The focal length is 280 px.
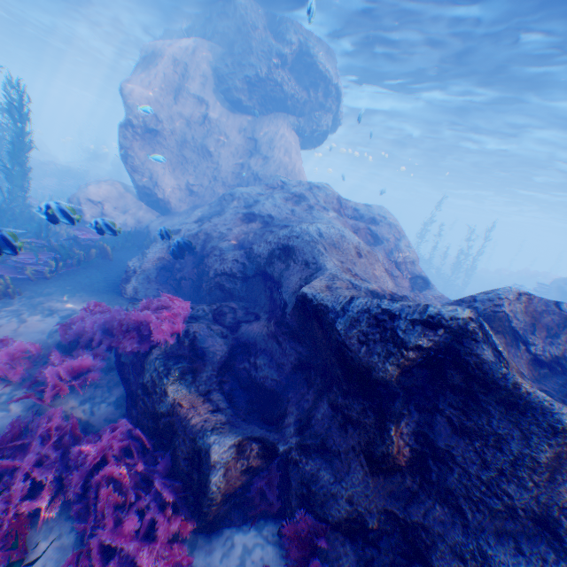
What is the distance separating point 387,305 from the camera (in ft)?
12.3

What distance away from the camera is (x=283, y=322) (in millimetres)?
5262

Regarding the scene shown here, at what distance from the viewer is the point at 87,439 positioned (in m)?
3.88

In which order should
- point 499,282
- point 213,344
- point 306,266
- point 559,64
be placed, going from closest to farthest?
point 213,344 < point 306,266 < point 559,64 < point 499,282

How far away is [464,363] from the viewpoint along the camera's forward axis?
323cm

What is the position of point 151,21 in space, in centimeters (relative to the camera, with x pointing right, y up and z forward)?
(-823, 1638, 1773)

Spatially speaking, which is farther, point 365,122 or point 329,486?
point 365,122

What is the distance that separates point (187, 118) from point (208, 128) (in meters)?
1.04

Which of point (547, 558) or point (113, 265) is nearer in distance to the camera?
point (547, 558)

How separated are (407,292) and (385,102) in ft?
57.7

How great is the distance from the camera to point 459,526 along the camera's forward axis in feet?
9.76

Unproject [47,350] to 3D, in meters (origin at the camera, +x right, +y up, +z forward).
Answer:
(-4.70, -1.33, 5.64)

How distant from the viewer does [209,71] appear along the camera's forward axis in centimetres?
1396

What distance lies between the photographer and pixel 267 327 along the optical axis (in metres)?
5.50

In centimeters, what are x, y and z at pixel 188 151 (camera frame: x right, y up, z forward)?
(-456, 634, 1357)

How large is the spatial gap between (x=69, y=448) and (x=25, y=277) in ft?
20.6

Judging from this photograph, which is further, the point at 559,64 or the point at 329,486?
the point at 559,64

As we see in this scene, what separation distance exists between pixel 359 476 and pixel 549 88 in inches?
757

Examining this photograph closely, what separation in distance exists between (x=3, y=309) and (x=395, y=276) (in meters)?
10.3

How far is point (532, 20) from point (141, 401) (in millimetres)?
16669

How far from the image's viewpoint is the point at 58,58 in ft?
105

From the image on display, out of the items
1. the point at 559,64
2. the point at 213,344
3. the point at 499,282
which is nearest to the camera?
the point at 213,344

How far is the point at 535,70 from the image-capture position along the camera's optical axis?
12.5m
